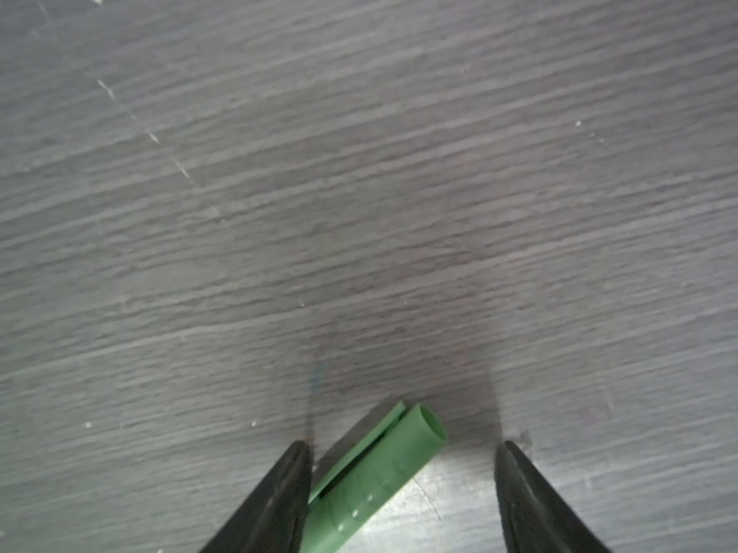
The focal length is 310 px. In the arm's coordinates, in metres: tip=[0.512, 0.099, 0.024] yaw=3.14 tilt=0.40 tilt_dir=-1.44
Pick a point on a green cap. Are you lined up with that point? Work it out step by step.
Green cap: pixel (407, 438)
Spot straight below the gripper: (401, 456)
Offset right in the image ≈ 0.002 m
Offset up in the image ≈ 0.008 m
Image right, in the arm's axes = (cos(yaw), sin(yaw)) = (cos(3.14), sin(3.14)) = (-1.000, 0.002)
Image up, in the arm's axes = (-sin(yaw), cos(yaw)) = (-0.002, -1.000)
Move = offset right × image right + offset up × image up = 0.002 × (-1.000, 0.002) + 0.008 × (-0.002, -1.000) = (-0.002, -0.008) m
New position = tip + move = (0.512, 0.099) + (-0.002, -0.008) = (0.510, 0.091) m
Distance to move = √((-0.002)² + (-0.008)²) = 0.008 m
Lined up (within 0.02 m)? 0.008 < 0.02, so yes
